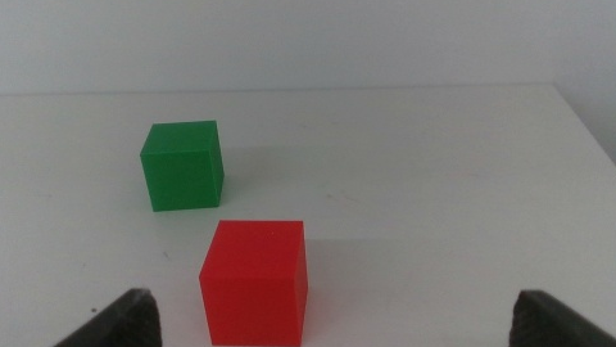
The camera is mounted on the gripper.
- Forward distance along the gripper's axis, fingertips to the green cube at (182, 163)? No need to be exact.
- Approx. 30 cm.
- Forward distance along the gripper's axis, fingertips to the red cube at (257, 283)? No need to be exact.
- Approx. 16 cm.
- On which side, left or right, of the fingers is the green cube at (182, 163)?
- Looks like left.
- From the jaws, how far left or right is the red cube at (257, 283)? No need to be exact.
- 3 cm to the left or so.
